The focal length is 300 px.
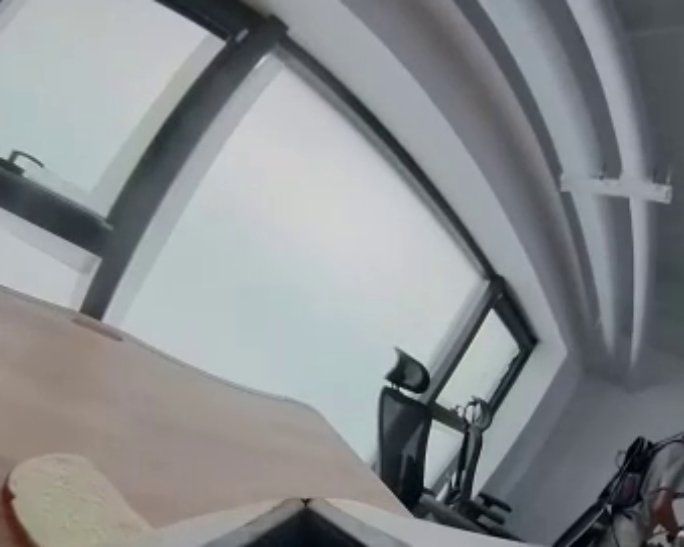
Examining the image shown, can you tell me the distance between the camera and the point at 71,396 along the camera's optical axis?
0.296 meters

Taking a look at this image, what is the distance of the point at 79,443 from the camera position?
0.233 metres

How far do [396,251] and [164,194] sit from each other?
0.981m

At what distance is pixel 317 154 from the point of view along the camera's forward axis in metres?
1.162

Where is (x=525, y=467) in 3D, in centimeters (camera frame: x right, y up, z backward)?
(181.2, -170.6, -231.1)

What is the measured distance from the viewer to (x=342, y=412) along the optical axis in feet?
4.711

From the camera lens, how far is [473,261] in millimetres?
1697

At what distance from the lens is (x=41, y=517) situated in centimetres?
11.6

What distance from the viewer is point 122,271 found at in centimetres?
77.5

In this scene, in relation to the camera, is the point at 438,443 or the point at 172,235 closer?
the point at 172,235

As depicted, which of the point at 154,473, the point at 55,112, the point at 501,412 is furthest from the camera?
the point at 501,412

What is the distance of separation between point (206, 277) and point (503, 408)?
7.443ft

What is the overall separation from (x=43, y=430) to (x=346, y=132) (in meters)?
1.276

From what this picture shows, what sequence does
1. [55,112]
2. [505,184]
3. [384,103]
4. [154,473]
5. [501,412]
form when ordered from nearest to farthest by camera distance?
[154,473]
[55,112]
[384,103]
[505,184]
[501,412]

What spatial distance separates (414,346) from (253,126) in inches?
50.22

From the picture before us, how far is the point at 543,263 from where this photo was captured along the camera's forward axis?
1513 mm

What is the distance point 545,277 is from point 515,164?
26.70 inches

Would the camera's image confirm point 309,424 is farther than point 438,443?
No

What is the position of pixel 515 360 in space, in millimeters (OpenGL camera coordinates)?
(1386, -621, -2211)

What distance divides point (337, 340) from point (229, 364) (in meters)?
0.496

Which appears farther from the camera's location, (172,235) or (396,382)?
(396,382)

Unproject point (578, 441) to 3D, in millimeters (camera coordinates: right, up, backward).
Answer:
(2234, -1377, -2192)

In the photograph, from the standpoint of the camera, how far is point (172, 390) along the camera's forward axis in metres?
0.491
